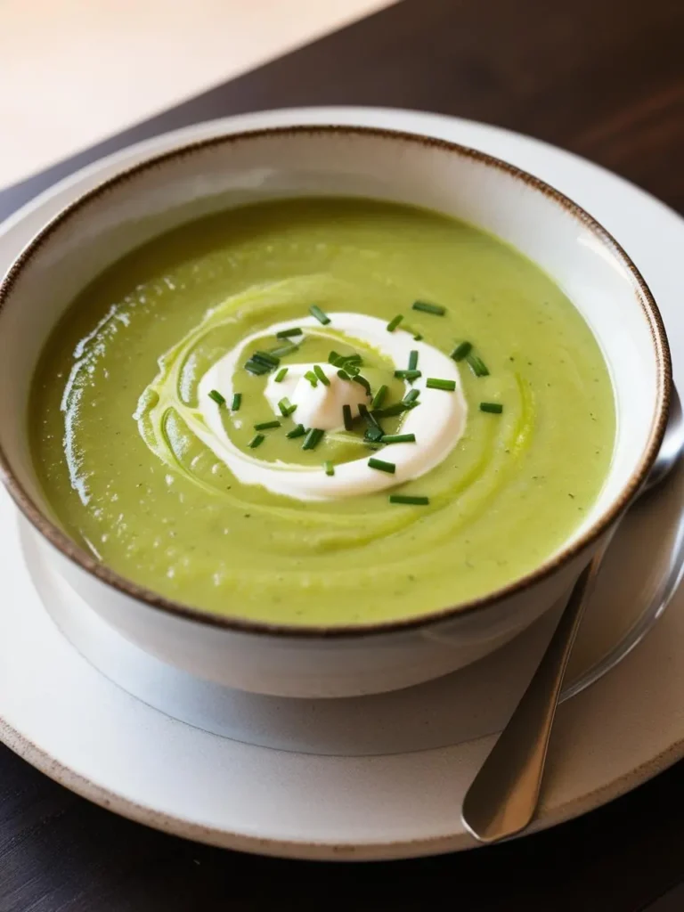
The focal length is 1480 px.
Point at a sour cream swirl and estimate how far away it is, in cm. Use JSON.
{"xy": [329, 413], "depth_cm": 38.4}
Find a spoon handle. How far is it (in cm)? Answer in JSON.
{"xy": [527, 733], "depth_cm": 32.4}
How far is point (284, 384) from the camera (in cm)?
39.9
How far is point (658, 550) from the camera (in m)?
0.365
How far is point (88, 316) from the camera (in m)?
0.421
